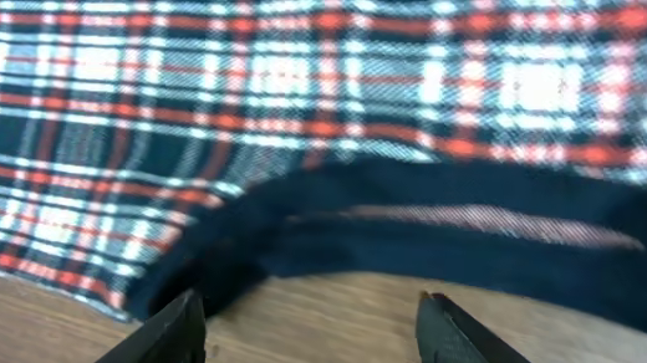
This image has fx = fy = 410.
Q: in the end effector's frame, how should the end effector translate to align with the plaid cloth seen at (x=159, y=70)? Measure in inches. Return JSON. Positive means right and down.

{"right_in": -2.7, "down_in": -1.4}

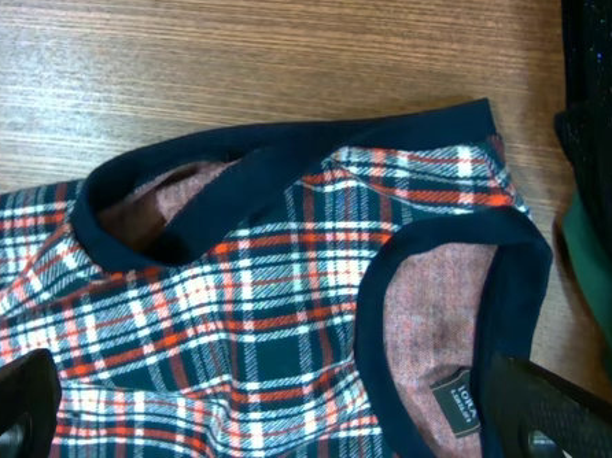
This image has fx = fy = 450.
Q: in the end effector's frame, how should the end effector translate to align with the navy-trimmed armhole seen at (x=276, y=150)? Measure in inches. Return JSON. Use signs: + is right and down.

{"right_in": -0.1, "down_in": -0.4}

